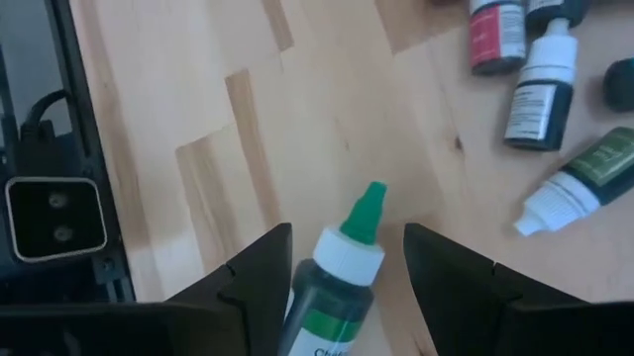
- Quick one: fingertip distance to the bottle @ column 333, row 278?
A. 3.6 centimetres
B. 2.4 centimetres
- B. 2.4 centimetres
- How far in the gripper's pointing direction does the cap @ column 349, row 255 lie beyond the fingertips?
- 0.9 centimetres
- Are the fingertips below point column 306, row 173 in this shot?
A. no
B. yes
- B. yes
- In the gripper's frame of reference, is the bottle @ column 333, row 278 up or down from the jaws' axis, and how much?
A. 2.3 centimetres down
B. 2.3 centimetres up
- A. 2.3 centimetres down
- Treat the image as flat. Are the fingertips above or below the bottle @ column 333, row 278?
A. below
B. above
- B. above
